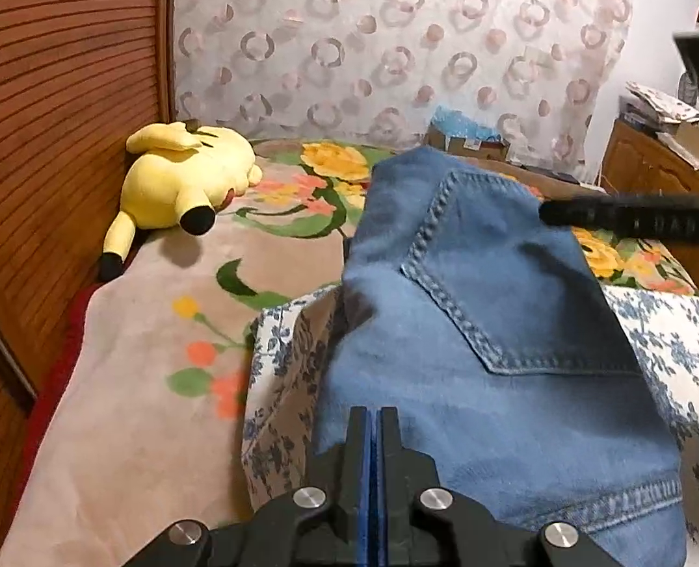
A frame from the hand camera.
[request] Where in the image do you see the curtain, and how far from the camera (in cm)? Answer "NOT_FOUND" if you can't see it.
[reply] column 404, row 16, 145.8 centimetres
[request] Give me the depth of the wooden cabinet at column 658, row 172. Answer in cm. Answer "NOT_FOUND" if you can't see it.
[reply] 144.2
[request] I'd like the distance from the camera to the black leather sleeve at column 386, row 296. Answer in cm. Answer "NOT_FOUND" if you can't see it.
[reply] NOT_FOUND
[request] Depth of the spot at column 535, row 560 from the viewer? Answer in cm.
[reply] 5.8
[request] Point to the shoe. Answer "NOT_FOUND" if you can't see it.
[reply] NOT_FOUND
